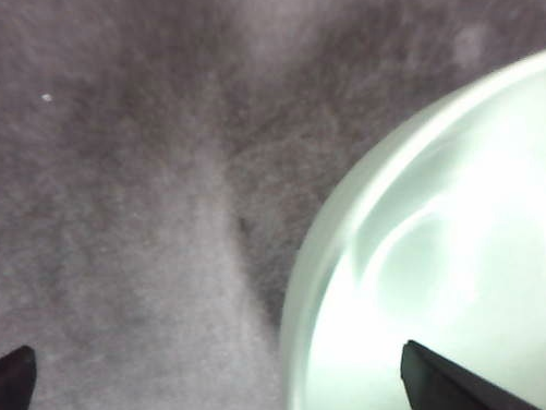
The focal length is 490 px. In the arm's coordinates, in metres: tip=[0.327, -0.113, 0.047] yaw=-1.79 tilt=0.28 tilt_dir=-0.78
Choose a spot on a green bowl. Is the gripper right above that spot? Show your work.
Green bowl: at (432, 248)
Where the gripper would land: (210, 326)
Offset right in the picture ≈ 0.068 m
Offset up in the picture ≈ 0.023 m
Picture right, in the arm's axes = (cos(yaw), sin(yaw)) = (cos(-1.79), sin(-1.79)) = (-0.217, -0.976)
Picture up, in the arm's axes = (-sin(yaw), cos(yaw)) = (0.976, -0.217)
Move = offset right · picture right + offset up · picture up = 0.068 · (-0.217, -0.976) + 0.023 · (0.976, -0.217) = (0.008, -0.071) m
Goal = tip + move = (0.327, -0.113) + (0.008, -0.071) = (0.335, -0.184) m
Distance to move = √(0.008² + (-0.071)²) = 0.071 m
Lined up (within 0.02 m)? 0.071 ≥ 0.02, so no
